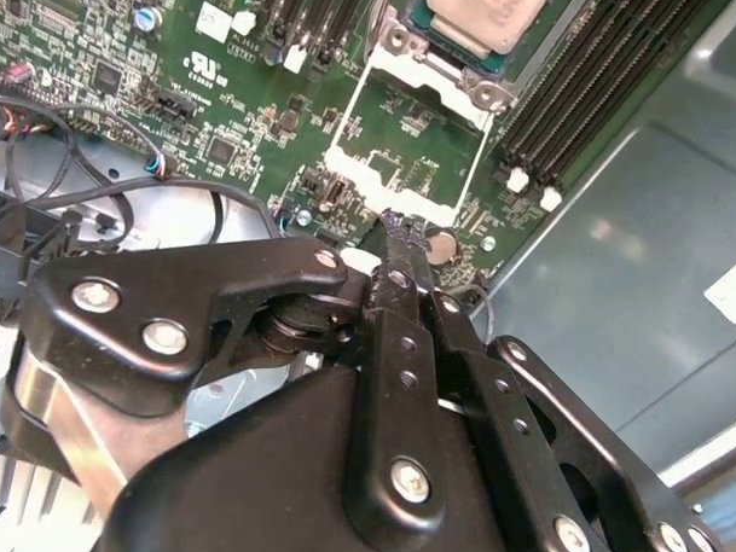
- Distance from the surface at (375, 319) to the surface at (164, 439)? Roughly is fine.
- 49 millimeters
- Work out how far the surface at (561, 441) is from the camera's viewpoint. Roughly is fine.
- 102 millimeters
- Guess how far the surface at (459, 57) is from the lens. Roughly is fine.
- 207 millimeters
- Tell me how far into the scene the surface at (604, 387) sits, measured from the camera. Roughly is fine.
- 178 millimeters
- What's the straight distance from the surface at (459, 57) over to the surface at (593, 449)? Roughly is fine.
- 170 millimeters
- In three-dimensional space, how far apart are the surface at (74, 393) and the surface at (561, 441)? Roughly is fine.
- 92 millimeters
